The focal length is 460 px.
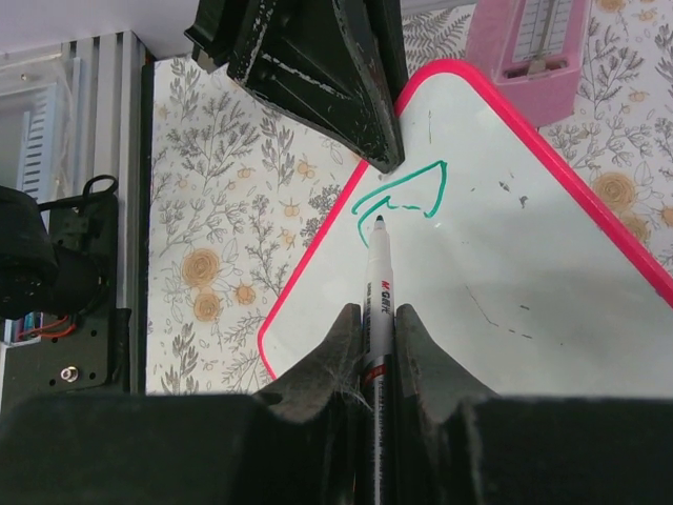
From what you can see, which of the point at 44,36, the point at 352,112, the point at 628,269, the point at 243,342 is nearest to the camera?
the point at 628,269

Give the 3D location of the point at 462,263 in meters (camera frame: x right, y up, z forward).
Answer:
(0.060, -0.005, 0.213)

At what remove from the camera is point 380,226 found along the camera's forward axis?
18.1cm

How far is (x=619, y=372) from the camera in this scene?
0.170 m

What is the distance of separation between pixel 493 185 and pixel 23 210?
36.6 cm

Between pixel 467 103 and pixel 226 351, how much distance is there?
0.331 meters

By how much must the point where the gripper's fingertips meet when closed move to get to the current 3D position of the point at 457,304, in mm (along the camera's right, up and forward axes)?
(46, -6, 73)

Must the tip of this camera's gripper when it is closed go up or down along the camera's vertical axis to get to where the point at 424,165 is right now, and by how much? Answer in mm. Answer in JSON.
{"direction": "up", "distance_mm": 61}

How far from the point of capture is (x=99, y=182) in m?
0.510

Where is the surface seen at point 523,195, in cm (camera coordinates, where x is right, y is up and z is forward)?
(7.7, 2.4, 18.1)

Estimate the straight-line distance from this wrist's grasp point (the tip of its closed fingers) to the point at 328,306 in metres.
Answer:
0.155

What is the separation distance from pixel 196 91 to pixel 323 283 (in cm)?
34.0

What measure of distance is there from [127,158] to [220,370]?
0.839 ft

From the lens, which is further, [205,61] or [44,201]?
[44,201]

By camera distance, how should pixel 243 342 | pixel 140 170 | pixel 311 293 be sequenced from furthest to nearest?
1. pixel 140 170
2. pixel 243 342
3. pixel 311 293

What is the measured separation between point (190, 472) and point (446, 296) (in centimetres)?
20.5

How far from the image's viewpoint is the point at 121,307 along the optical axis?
468mm

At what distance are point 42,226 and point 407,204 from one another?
1.037 feet

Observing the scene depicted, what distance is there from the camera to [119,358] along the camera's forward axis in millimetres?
451

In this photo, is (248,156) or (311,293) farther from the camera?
(248,156)

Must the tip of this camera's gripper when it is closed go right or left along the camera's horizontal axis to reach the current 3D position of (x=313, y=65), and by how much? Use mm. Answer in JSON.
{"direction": "left", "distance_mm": 24}

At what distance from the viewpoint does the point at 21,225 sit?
14.65 inches

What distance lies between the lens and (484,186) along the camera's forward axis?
0.193 m

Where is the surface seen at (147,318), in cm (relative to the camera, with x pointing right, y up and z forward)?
(-18.4, -6.5, 46.5)

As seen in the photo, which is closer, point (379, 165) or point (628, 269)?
point (628, 269)

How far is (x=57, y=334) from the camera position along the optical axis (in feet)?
1.506

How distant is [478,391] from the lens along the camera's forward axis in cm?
7.6
